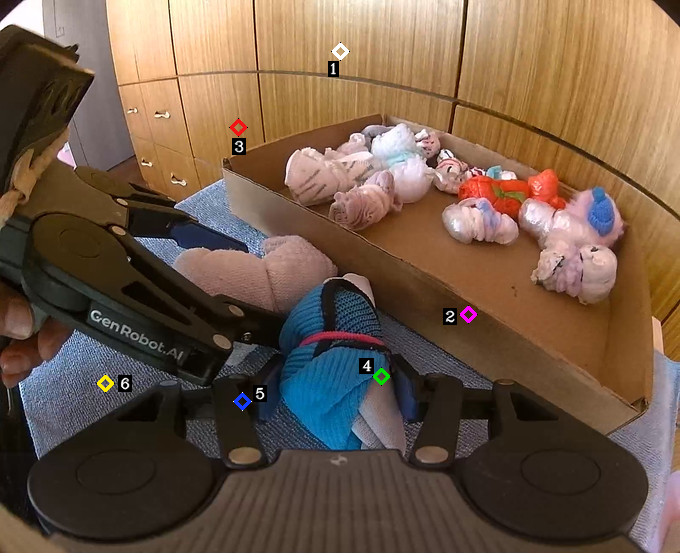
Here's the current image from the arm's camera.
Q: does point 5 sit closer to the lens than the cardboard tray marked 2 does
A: Yes.
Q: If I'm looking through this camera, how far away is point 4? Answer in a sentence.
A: The camera is 10.8 cm from point 4.
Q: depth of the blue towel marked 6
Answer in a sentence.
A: The blue towel marked 6 sits about 14.1 cm away.
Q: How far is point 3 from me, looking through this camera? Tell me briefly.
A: Somewhere near 50.9 cm.
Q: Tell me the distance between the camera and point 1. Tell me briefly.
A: Close to 29.7 cm.
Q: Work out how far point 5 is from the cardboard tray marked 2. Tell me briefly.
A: About 9.7 cm, straight-line.
